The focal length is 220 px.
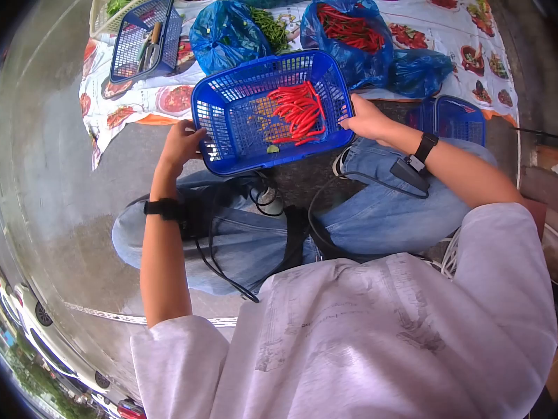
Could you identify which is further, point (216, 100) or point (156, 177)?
point (216, 100)

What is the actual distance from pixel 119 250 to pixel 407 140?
21.40 inches

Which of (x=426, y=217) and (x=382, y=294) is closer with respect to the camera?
(x=382, y=294)

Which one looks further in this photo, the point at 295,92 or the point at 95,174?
the point at 95,174

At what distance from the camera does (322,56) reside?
1.225ft

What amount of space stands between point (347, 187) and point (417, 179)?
0.460 metres

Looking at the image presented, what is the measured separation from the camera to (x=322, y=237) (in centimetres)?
41.5

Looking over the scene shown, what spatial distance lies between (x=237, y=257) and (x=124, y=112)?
2.542 feet

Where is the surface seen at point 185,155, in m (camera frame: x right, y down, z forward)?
(-0.170, -0.098, 0.356)

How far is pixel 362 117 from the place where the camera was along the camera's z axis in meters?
0.342

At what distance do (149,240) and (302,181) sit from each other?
0.561 metres

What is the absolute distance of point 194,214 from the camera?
37.9 centimetres

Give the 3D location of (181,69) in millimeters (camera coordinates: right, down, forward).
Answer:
(-371, -515, 612)

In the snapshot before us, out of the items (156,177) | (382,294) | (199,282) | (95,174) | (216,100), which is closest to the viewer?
(382,294)

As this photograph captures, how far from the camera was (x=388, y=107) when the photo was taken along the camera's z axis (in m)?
0.651

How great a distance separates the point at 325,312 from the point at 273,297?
0.079m

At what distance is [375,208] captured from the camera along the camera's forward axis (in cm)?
38.4

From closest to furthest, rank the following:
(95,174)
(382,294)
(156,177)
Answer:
(382,294) < (156,177) < (95,174)

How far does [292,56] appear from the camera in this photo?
370mm

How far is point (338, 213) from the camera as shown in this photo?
450 millimetres

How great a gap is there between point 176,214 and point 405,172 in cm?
37.5

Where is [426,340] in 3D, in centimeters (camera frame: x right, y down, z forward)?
(15.5, 14.0, 15.6)

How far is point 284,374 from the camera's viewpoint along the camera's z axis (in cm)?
18.5
